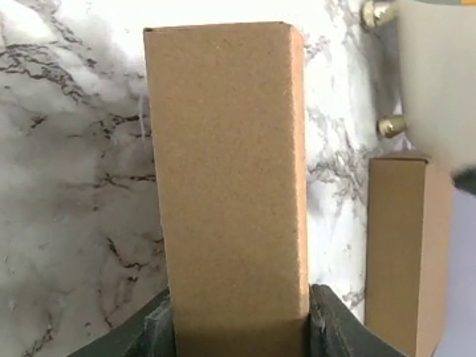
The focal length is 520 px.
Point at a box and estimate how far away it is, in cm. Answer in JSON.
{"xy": [224, 84], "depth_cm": 10.3}
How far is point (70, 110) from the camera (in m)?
0.203
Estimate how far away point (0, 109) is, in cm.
17.7
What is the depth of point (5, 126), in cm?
17.9
